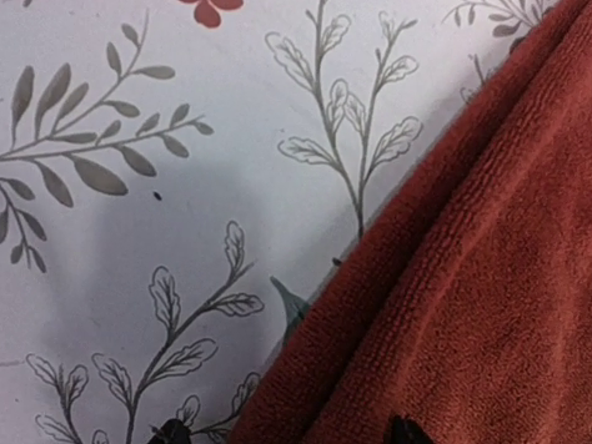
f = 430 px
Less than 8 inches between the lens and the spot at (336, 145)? Yes
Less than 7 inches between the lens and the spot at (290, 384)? Yes
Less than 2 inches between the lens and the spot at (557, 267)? No
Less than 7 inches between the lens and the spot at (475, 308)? Yes
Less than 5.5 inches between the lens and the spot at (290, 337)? Yes
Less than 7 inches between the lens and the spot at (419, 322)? Yes
